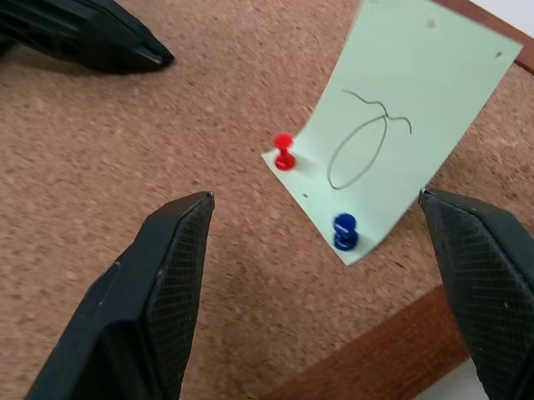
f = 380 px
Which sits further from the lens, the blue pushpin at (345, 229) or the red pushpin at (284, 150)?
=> Farther: the red pushpin
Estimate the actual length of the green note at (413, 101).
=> close to 7.4 cm
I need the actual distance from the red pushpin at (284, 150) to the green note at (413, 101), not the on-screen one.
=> Around 4.4 cm, point to point.
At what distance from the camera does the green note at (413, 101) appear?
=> The camera is 11.8 cm from the green note at (413, 101).
